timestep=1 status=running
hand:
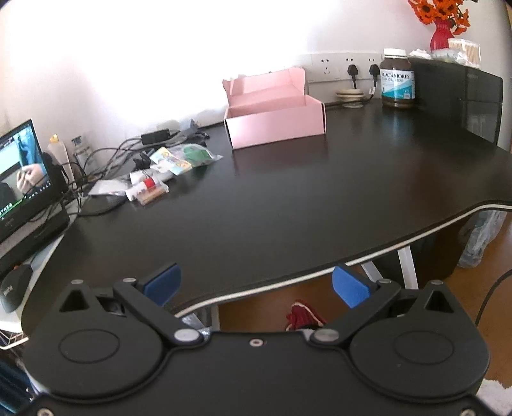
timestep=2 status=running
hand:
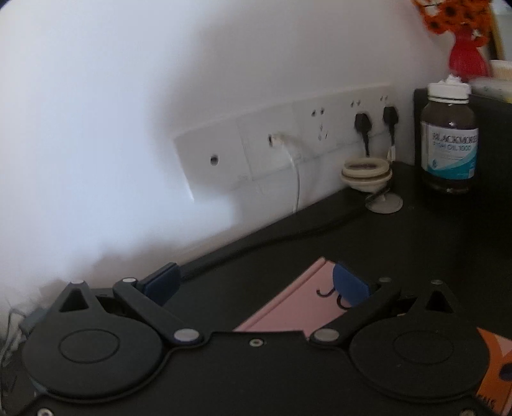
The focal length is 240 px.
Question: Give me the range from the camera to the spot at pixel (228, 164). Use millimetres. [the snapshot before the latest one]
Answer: 362 mm.

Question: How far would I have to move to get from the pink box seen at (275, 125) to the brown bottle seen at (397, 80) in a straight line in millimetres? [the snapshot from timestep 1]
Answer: 378 mm.

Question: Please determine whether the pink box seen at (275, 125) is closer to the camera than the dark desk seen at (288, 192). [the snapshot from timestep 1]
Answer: No.

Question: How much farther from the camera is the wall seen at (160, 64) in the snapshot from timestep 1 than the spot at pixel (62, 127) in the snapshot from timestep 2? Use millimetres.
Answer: 327 mm.

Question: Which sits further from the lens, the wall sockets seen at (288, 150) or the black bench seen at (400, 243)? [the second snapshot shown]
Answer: The wall sockets.

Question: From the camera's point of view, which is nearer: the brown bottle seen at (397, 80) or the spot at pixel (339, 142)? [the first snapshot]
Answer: The spot at pixel (339, 142).

